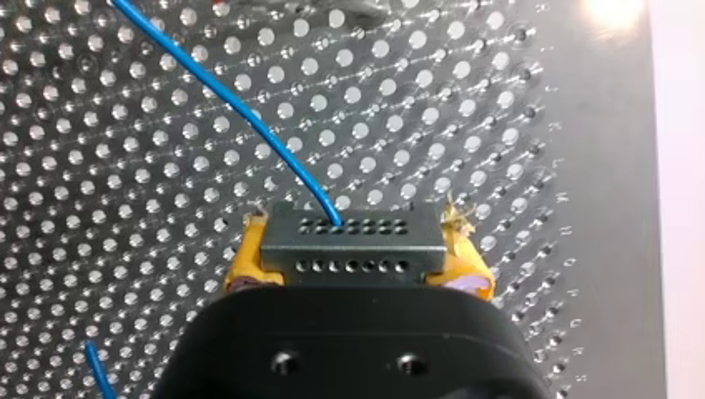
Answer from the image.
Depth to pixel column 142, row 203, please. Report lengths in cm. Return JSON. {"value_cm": 32.1}
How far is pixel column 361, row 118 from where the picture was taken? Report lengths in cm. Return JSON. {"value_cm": 28.3}
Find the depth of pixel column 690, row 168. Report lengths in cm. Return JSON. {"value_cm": 27.3}
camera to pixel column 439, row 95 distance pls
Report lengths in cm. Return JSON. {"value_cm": 27.3}
